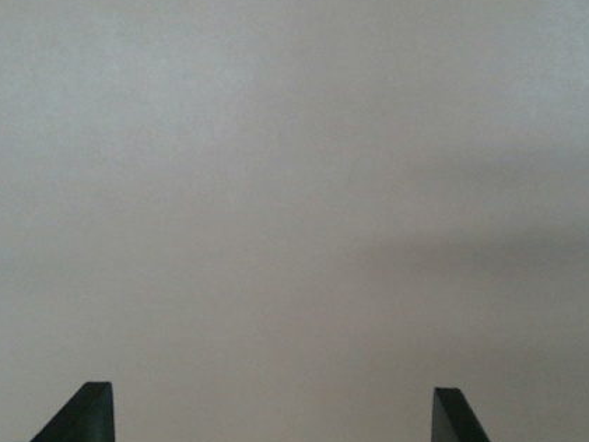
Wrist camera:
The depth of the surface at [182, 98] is 0.56 metres.
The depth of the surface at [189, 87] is 0.56 metres.
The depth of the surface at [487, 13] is 0.53 metres.
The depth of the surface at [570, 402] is 0.59 metres.
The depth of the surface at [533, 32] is 0.53 metres.
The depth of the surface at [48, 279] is 0.60 metres.
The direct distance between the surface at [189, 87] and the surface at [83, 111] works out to 0.12 metres.
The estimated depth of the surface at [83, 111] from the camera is 0.57 metres.
